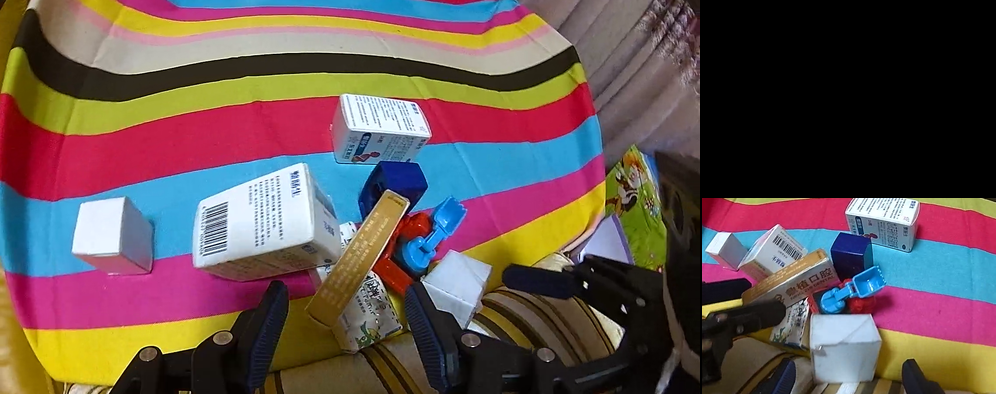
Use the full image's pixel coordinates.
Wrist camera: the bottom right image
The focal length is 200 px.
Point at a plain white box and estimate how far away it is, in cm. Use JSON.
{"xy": [844, 349], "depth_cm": 11.6}
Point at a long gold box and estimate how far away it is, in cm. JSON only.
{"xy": [795, 284], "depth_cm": 14.6}
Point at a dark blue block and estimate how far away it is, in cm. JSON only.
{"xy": [850, 255], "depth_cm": 14.8}
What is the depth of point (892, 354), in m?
0.159
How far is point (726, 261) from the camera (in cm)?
21.3
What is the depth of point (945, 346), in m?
0.152
